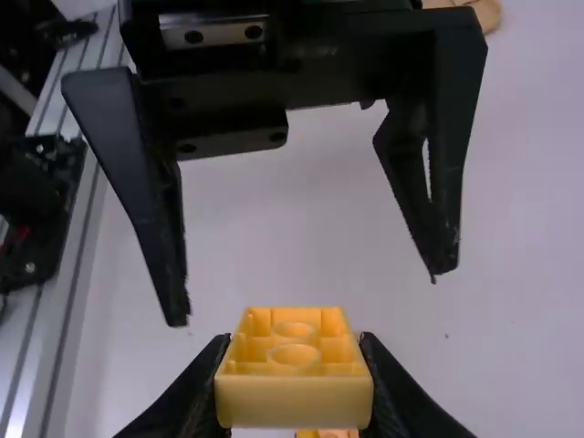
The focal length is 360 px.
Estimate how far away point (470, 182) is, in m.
0.324
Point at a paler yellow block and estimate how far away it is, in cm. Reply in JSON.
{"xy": [293, 371], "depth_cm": 7.8}
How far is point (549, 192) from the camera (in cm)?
29.9
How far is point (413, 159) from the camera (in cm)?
15.6
